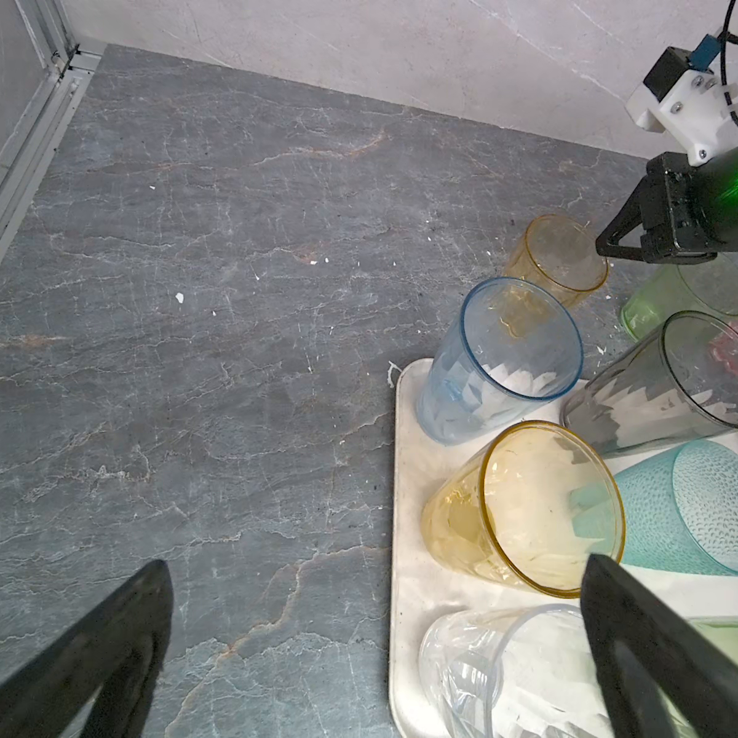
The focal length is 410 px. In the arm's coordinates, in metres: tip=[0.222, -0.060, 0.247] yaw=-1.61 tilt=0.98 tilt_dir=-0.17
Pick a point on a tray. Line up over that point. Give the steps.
Tray: pixel (430, 593)
Spot straight below the gripper: (312, 592)
Offset right in the image ≈ 0.090 m
Offset up in the image ≈ 0.000 m
Image right, in the arm's axes = (cos(yaw), sin(yaw)) = (cos(-1.61), sin(-1.61)) = (-0.039, -0.999)
Image up, in the arm's axes = (-sin(yaw), cos(yaw)) = (0.999, -0.039)
Move = offset right × image right + offset up × image up = 0.090 × (-0.039, -0.999) + 0.000 × (0.999, -0.039) = (-0.004, -0.090) m
New position = tip + move = (0.222, -0.060) + (-0.004, -0.090) = (0.218, -0.150) m
Length of the move = √((-0.004)² + (-0.090)²) = 0.090 m
Already lined up (within 0.02 m)? 0.090 ≥ 0.02, so no
